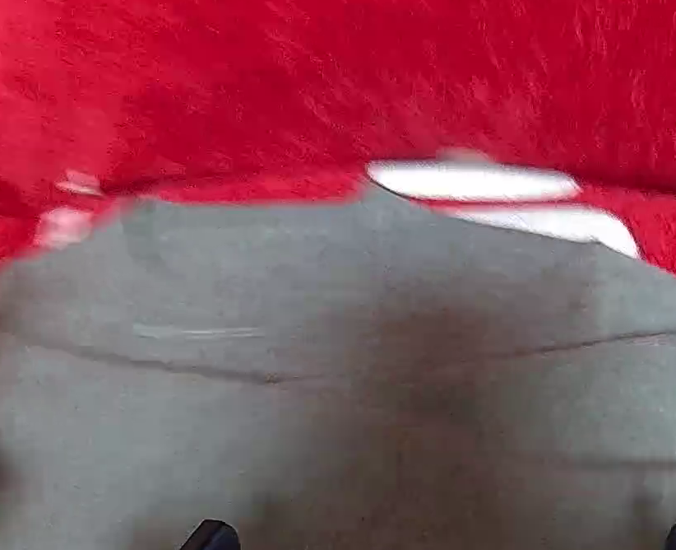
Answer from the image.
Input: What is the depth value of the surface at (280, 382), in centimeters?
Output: 16.5
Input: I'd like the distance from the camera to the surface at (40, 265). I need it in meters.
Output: 0.261
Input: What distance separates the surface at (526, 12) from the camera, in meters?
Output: 0.172
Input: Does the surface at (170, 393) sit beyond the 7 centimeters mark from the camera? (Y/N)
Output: Y.
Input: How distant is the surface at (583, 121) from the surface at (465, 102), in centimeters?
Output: 5.3
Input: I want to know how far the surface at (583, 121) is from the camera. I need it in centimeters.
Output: 20.0
